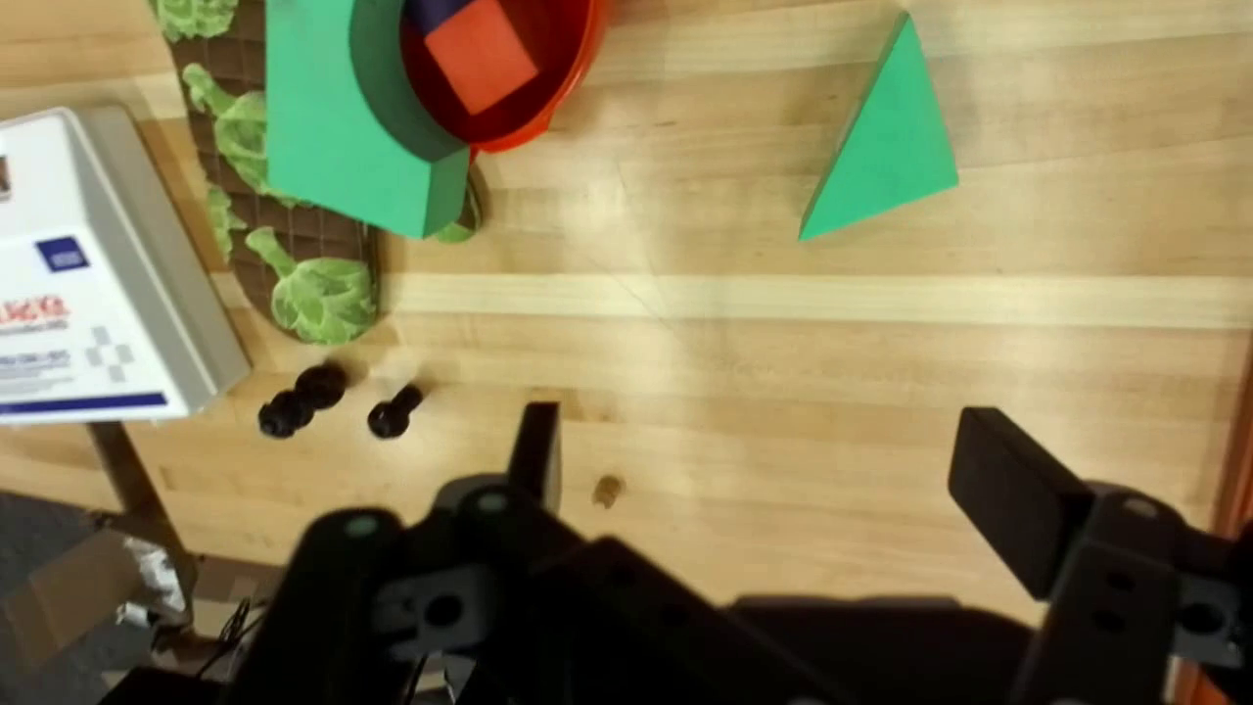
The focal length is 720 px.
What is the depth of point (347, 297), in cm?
45.4
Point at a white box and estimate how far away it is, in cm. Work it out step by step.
Position in the image: (95, 275)
Edge pixels: (118, 106), (125, 420)
Span in pixels = √((125 − 118)² + (420 − 106)²) = 314 px
Physical span ≈ 21.1 cm
Distance = focal length × physical span / span in pixels = 720 × 21.1 / 314 = 48.4 cm
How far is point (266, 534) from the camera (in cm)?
64.0
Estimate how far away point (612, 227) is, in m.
0.407
